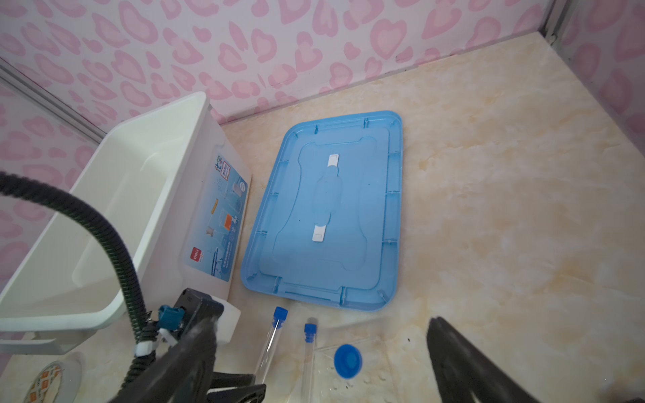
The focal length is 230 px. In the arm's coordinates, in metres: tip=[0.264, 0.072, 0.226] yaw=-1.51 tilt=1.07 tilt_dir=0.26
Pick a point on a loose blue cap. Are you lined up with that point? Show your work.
Loose blue cap: at (347, 361)
Going straight down, the gripper lands at: (382, 346)
Error right in the picture ~ -0.003 m
Error up in the picture ~ -0.011 m
Picture right, in the arm's axes = (cos(yaw), sin(yaw)) = (cos(-1.51), sin(-1.51)) = (0.061, -0.998)
Picture up, in the arm's axes = (-sin(yaw), cos(yaw)) = (0.998, 0.061)
Move = error right * picture right + error up * picture up = -0.003 * (0.061, -0.998) + (-0.011) * (0.998, 0.061) = (-0.011, 0.002) m
New position = tip + move = (0.264, 0.072) + (-0.011, 0.002) = (0.253, 0.074) m
Distance to move = sqrt((-0.011)**2 + 0.002**2) = 0.011 m
Lined up (within 0.02 m)? 0.011 < 0.02, so yes
